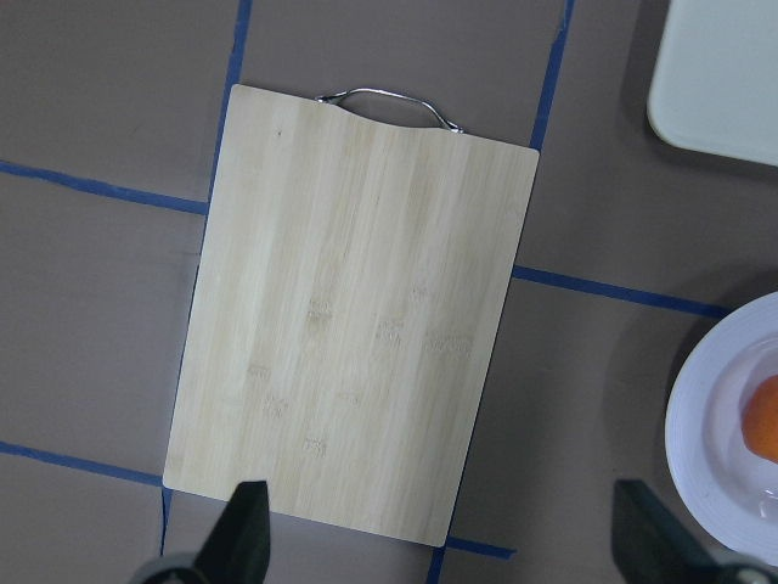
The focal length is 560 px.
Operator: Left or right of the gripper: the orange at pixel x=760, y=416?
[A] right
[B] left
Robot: A
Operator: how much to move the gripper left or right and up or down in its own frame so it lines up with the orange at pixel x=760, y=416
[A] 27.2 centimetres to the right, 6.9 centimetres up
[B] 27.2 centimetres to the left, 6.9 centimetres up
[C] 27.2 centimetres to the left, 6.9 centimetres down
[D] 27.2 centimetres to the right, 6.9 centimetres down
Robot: D
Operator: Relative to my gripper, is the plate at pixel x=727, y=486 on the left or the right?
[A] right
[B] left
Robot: A
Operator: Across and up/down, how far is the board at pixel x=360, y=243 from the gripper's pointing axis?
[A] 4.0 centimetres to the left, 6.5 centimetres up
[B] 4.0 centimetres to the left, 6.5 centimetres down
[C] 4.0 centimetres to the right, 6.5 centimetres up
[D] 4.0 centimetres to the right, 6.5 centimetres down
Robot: A
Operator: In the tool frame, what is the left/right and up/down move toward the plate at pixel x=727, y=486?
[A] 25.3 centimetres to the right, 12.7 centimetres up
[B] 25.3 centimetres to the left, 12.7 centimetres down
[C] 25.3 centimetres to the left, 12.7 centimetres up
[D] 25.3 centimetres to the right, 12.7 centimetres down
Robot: D
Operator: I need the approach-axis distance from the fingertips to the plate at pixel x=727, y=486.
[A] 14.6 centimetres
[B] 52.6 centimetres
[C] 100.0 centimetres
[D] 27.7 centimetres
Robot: D
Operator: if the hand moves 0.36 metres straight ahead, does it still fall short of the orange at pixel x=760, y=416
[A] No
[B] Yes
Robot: A
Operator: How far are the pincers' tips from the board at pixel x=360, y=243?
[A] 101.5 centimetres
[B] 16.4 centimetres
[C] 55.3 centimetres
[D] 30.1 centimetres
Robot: D
